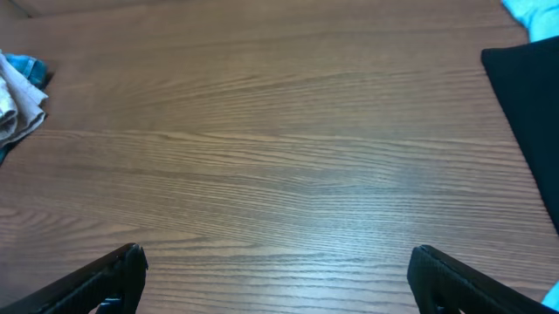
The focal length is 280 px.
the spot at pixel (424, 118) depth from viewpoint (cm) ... 38.9
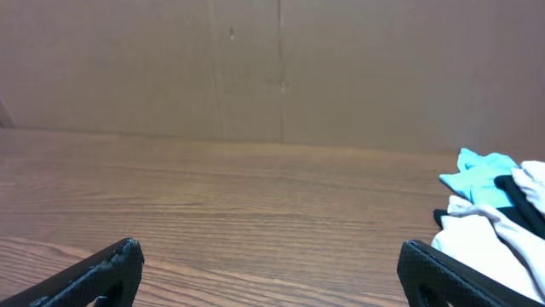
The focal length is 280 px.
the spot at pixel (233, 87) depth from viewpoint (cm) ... 61.4
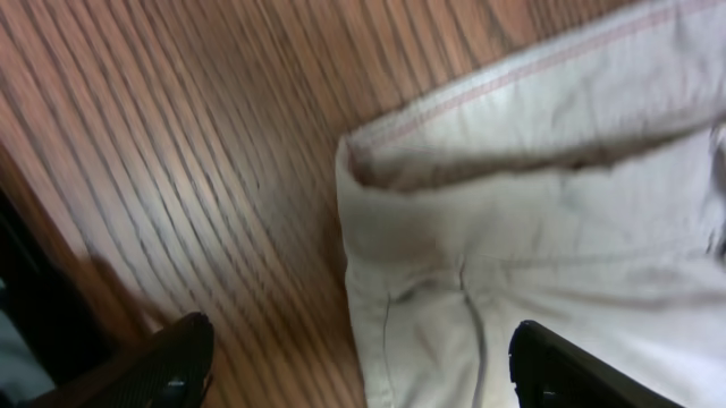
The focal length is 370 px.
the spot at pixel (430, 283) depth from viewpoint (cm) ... 14.7
